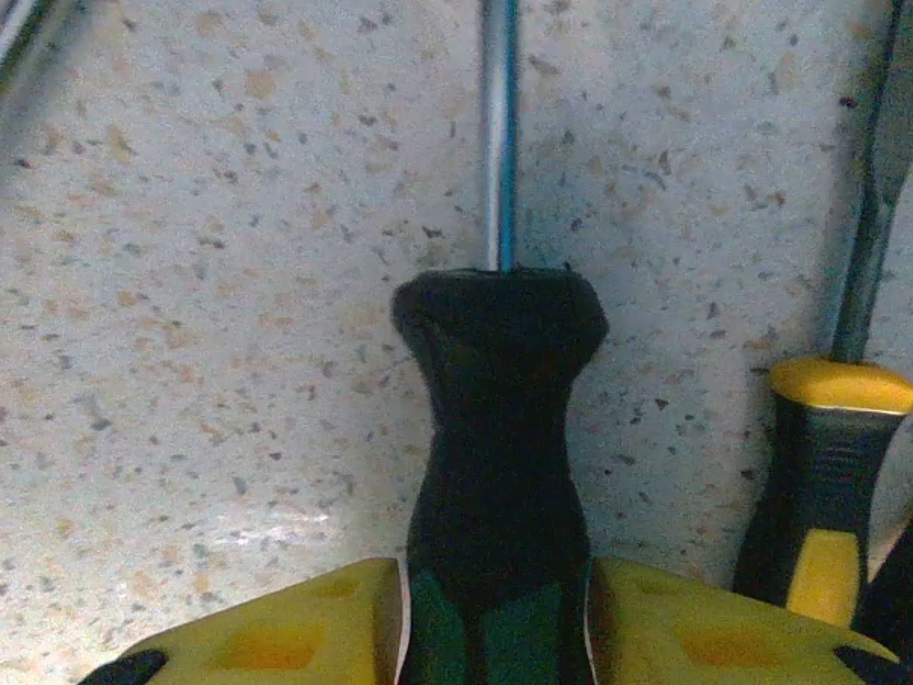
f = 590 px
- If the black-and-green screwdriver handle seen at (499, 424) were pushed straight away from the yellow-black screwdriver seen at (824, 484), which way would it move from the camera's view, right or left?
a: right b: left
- b
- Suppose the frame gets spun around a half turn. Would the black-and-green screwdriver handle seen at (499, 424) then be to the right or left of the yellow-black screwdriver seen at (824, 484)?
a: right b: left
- a
